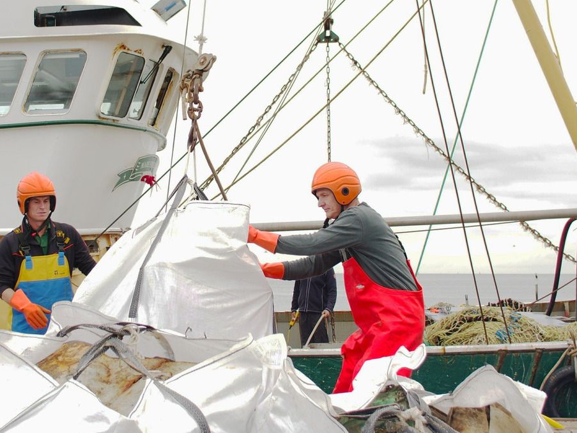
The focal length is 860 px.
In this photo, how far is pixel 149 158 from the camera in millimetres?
8529

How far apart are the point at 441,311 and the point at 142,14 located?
467cm

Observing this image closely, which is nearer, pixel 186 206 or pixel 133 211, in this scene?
pixel 186 206

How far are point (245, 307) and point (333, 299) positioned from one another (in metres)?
3.87

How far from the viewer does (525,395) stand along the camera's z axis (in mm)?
3306

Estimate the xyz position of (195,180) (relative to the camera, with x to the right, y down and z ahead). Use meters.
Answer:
(-0.48, -0.18, 4.41)

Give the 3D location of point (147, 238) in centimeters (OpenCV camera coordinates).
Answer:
(-67, 10, 403)

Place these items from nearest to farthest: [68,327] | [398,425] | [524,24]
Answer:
[398,425] < [68,327] < [524,24]

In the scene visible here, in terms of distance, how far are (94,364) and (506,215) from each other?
5858mm

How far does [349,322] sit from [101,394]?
835 cm

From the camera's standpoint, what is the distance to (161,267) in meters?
3.85

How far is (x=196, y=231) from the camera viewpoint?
3963 mm

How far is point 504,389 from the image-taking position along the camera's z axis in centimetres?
329

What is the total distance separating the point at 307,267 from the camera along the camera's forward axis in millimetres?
4381

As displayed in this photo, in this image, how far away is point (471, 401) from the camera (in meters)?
3.32

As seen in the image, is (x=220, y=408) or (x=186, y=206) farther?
(x=186, y=206)

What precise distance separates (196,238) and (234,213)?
0.22 meters

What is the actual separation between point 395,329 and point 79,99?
14.8ft

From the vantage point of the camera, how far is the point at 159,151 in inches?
354

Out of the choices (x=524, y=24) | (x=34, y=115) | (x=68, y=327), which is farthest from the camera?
(x=524, y=24)

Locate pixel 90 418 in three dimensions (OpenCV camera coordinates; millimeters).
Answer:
(-612, 625, 2600)

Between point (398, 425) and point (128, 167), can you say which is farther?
point (128, 167)

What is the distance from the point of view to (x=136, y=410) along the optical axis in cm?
278
